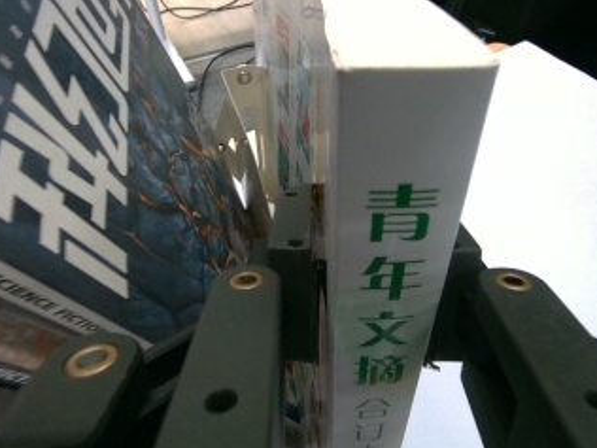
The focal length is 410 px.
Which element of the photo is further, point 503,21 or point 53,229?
point 503,21

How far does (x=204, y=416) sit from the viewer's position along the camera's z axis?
0.049 m

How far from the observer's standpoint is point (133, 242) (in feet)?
0.390

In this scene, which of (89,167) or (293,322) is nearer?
(293,322)

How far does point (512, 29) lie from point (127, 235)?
1.744 m

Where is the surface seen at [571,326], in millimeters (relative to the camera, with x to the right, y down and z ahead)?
(43, 16, 61)

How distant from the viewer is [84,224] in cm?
9.9

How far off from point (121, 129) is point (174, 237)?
40 millimetres

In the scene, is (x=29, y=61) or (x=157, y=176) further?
(x=157, y=176)

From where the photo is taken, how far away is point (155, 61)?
0.685 feet

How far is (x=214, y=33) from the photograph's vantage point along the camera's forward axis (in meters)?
1.844

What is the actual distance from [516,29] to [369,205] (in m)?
1.749

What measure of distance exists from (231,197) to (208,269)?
0.327 ft

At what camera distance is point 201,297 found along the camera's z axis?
154 millimetres

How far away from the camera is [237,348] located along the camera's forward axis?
2.34 inches

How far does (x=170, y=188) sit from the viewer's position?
0.165m

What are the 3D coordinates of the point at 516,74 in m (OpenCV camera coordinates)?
(0.293, -0.201, 0.526)
